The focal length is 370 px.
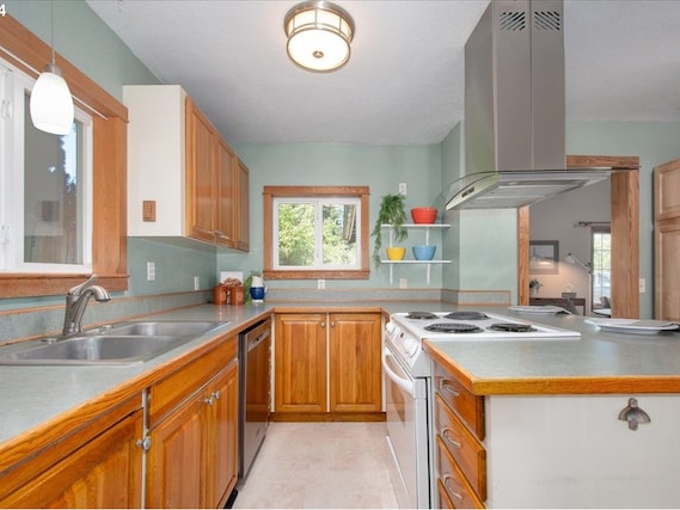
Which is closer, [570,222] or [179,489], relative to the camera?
[179,489]

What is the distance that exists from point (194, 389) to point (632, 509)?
1.30 metres

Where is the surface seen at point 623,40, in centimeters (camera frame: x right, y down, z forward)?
(149, -113, 195)

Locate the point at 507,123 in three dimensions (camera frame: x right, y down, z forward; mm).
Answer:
(763, -600, 1684)

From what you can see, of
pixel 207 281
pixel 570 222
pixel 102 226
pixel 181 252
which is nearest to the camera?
pixel 102 226

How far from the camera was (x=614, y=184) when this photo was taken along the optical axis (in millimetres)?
3033

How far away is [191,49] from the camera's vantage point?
1.99m

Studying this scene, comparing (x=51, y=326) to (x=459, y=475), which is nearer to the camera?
(x=459, y=475)

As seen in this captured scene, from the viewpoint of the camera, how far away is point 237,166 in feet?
9.75

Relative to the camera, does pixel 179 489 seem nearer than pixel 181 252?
Yes

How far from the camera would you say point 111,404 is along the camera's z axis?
0.78m

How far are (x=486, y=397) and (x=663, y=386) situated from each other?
1.34 ft

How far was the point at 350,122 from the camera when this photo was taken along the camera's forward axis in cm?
296

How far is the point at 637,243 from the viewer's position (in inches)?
113

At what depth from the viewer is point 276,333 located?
284cm

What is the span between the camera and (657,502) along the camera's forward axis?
2.89 feet

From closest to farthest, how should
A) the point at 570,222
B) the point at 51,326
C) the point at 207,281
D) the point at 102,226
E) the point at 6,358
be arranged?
the point at 6,358
the point at 51,326
the point at 102,226
the point at 207,281
the point at 570,222

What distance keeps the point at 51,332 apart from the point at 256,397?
1.17 m

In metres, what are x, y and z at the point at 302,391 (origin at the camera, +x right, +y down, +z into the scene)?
(-0.29, 1.06, 2.84)

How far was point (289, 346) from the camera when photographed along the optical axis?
2841 millimetres

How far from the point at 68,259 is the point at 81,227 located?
18 centimetres

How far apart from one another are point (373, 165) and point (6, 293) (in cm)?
285

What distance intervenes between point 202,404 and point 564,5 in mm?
2361
